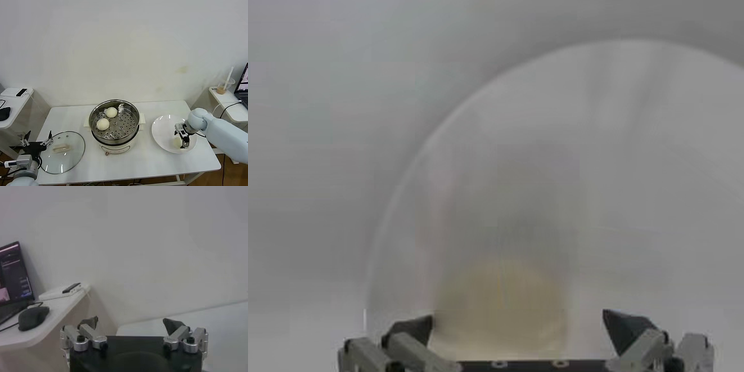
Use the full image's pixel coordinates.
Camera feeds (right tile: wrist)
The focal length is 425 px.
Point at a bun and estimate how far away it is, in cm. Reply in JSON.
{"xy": [521, 327], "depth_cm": 26.0}
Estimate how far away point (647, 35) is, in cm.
26.2
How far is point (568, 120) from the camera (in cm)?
24.3
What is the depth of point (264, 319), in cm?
24.1
